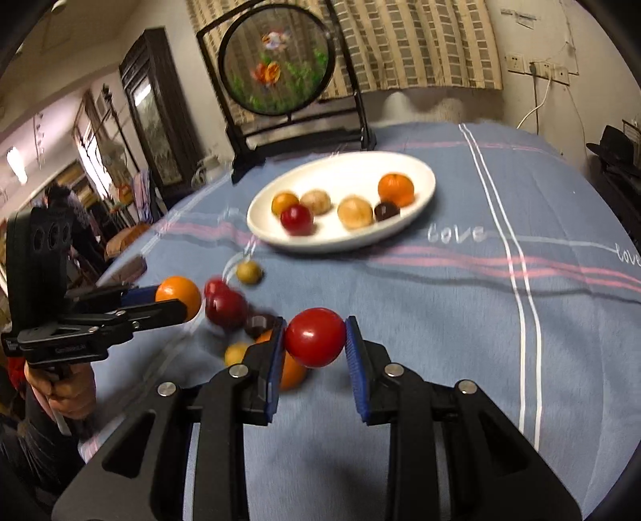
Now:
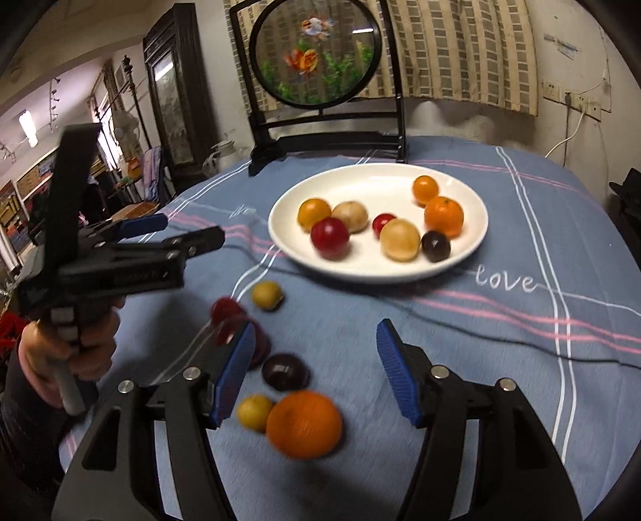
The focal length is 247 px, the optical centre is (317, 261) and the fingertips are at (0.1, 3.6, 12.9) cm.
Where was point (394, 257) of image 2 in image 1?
[351, 226]
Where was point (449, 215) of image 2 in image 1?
[398, 187]
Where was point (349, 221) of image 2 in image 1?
[313, 205]
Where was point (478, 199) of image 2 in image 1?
[428, 169]
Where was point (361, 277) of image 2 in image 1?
[324, 248]
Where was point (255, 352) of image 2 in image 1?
[238, 315]
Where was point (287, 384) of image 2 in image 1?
[263, 331]
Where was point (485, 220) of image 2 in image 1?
[433, 186]
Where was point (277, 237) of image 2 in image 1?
[255, 227]
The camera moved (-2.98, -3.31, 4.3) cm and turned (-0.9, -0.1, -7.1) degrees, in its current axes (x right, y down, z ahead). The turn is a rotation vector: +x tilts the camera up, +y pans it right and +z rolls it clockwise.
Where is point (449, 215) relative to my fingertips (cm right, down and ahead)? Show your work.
In image 1: (398, 187)
Lens distortion: too large to triangulate
Estimated depth ≈ 22.3 cm
Right of the camera ≈ 13.5 cm
Down from the camera ≈ -4.7 cm
Offset = (right, down, depth) - fingertips = (13.5, -4.7, 22.3) - (0.1, 3.6, 12.9) = (13.4, -8.3, 9.4) cm
If I closed now, would that point be between the fingertips? no
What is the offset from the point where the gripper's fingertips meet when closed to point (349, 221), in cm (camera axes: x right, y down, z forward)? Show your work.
In image 1: (313, 205)
Lens distortion: small
Corrected for the turn = (313, 205) rotated by (0.9, 0.1, 7.1) degrees = (321, 201)
Disparity in x = 321 - 349 = -28 px
Pixels from centre = 321 - 317 = 4 px
Depth = (focal length · move right - pixels from centre · move ahead) / disparity = (247 · (-2.98) - 4 · 4.3) / (-28) = (-736.06 - 17.2) / (-28) = -753.26 / (-28) = 26.9 cm
Right of the camera = (x - centre x) · depth / focal length = (349 - 317) · 26.9 / 247 = 3.5 cm
Down from the camera = (y - centre y) · depth / focal length = (221 - 261) · 26.9 / 247 = -4.4 cm
Offset = (right, down, depth) - fingertips = (3.5, -4.4, 26.9) - (0.1, 3.6, 12.9) = (3.4, -8.0, 14.0) cm
If I closed now, would that point be between the fingertips? no
